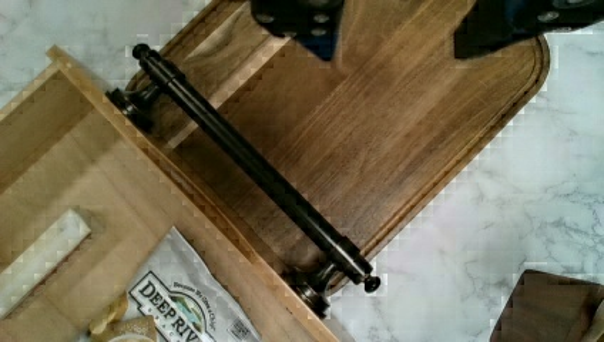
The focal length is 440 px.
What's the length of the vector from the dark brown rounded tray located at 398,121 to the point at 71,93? It's about 31.6 cm.
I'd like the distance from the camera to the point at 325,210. I'd estimate 44.5 cm.
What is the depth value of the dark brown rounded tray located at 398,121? That's 45.5 cm.
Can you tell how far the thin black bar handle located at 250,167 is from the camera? Roughly 38.0 cm from the viewpoint.
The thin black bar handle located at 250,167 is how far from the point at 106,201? approx 16.5 cm
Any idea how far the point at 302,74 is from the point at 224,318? Estimated: 25.3 cm.
